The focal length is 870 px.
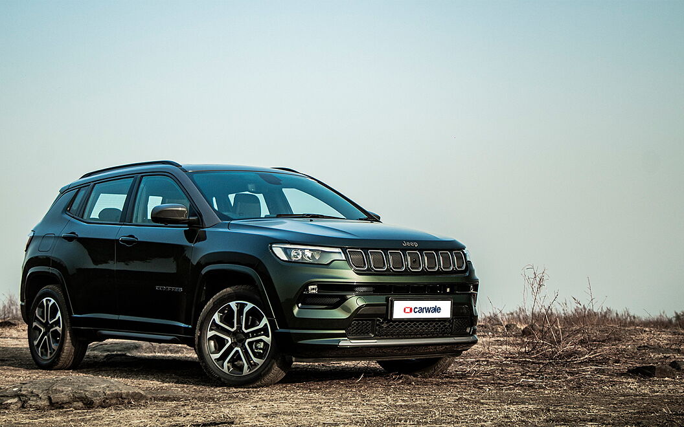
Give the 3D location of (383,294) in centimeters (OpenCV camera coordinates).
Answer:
(31, 62, 666)

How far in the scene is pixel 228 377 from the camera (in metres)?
6.81

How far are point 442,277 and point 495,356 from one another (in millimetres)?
2933

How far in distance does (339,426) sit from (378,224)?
9.55ft

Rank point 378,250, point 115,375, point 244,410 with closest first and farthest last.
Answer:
point 244,410
point 378,250
point 115,375

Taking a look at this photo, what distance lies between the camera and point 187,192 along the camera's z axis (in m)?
7.62

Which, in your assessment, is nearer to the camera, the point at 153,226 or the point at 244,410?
the point at 244,410

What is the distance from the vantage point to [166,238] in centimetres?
754

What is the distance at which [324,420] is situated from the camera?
17.1ft

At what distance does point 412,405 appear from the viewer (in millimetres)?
5859

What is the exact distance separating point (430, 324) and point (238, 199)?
2.07 metres

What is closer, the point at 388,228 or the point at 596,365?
the point at 388,228

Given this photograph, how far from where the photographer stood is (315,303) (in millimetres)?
6543

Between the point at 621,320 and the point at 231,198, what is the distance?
10.8 metres

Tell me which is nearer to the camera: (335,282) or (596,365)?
(335,282)

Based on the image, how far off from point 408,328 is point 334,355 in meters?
0.65

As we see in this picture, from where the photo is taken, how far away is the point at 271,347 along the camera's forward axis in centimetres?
663

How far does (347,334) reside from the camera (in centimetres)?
654

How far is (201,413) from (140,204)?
3036mm

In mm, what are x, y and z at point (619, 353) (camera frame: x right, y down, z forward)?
(3209, 1622, 10062)

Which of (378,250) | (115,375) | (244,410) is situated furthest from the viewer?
(115,375)

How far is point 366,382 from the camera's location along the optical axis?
23.8 ft

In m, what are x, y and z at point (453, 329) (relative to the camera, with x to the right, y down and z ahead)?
(0.92, 0.95, 7.14)
